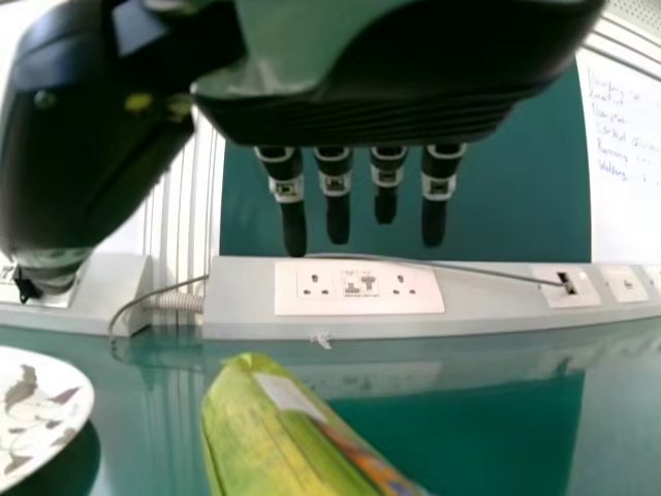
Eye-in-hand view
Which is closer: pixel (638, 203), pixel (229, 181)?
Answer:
pixel (229, 181)
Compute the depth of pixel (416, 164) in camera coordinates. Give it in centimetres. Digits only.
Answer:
58.8
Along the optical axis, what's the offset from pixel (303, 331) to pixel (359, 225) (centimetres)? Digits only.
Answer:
11.5
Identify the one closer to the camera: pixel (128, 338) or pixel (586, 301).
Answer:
pixel (128, 338)
